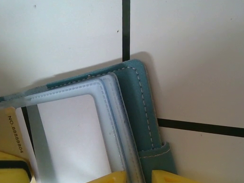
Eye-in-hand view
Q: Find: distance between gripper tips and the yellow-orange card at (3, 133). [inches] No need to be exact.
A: 4
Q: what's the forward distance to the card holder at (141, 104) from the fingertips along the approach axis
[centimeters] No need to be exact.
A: 1
